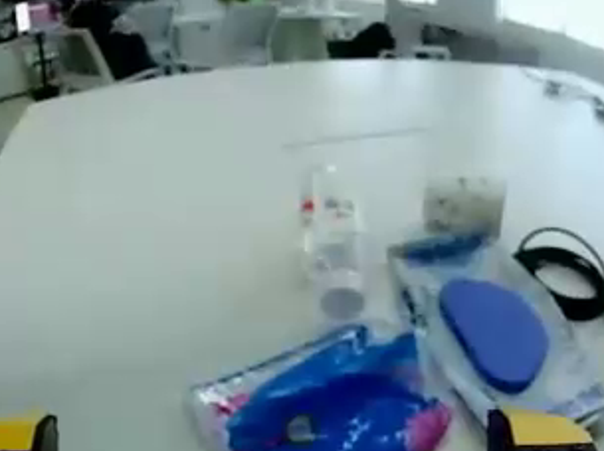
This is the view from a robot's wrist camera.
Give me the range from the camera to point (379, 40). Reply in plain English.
Point (379, 40) lies at roughly 246.8cm from the camera.

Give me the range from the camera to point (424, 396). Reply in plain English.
Point (424, 396) lies at roughly 22.9cm from the camera.

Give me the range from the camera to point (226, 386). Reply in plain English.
Point (226, 386) lies at roughly 25.0cm from the camera.

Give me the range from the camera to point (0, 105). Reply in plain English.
Point (0, 105) lies at roughly 352.8cm from the camera.

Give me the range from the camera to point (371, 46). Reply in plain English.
Point (371, 46) lies at roughly 252.3cm from the camera.

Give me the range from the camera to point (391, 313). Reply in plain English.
Point (391, 313) lies at roughly 31.6cm from the camera.

